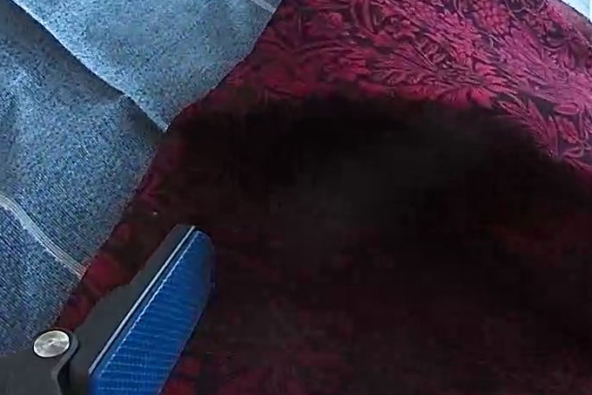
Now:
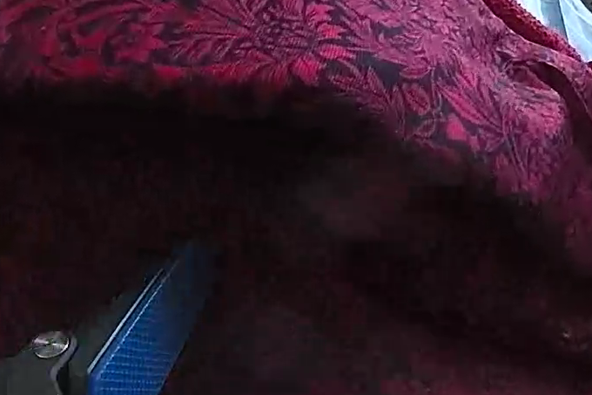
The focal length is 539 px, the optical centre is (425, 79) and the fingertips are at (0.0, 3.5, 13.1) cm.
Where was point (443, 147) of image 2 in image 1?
[591, 167]
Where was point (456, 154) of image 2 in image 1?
out of view
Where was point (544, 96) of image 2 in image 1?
out of view
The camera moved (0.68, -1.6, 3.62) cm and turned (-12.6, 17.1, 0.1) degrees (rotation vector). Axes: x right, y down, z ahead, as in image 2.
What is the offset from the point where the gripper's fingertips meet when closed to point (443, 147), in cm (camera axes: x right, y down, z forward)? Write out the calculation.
Same point in image 1: (591, 167)
Lens distortion: too large to triangulate
Estimated depth ≈ 13.4 cm
Right of the camera = (x - centre x) × depth / focal length = (443 - 425) × 13.4 / 539 = 0.4 cm
Down from the camera = (y - centre y) × depth / focal length = (147 - 79) × 13.4 / 539 = 1.7 cm
From the fingertips = (right, down, depth) - fingertips = (0.4, 1.7, 13.4) - (0.0, 3.5, 13.1) = (0.4, -1.8, 0.3) cm
Between the fingers? maybe
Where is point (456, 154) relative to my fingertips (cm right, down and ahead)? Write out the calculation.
Same point in image 1: out of view, so can't triangulate
Estimated depth ≈ 13.6 cm
Right of the camera = (x - centre x) × depth / focal length = (456 - 425) × 13.6 / 539 = 0.8 cm
Down from the camera = (y - centre y) × depth / focal length = (154 - 79) × 13.6 / 539 = 1.9 cm
From the fingertips = (right, down, depth) - fingertips = (0.8, 1.9, 13.6) - (0.0, 3.5, 13.1) = (0.8, -1.6, 0.5) cm
Between the fingers? maybe
